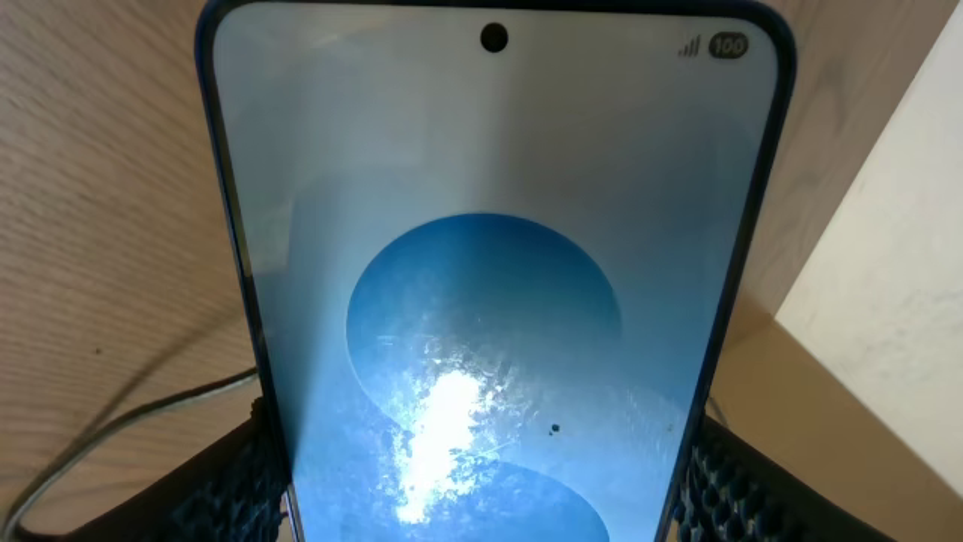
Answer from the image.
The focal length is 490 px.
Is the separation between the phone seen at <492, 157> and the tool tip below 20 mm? no
